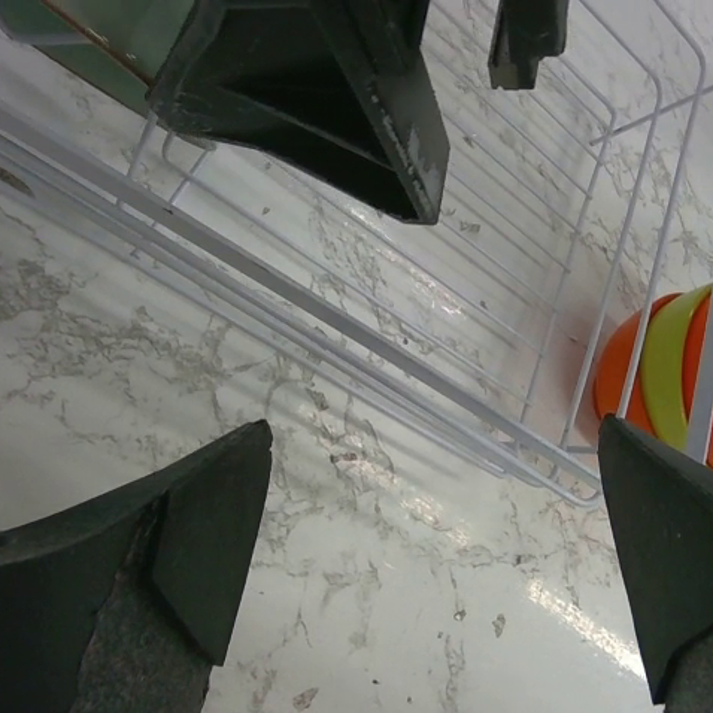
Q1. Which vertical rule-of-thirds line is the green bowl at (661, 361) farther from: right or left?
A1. left

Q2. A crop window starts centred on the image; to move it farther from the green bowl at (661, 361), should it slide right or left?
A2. left

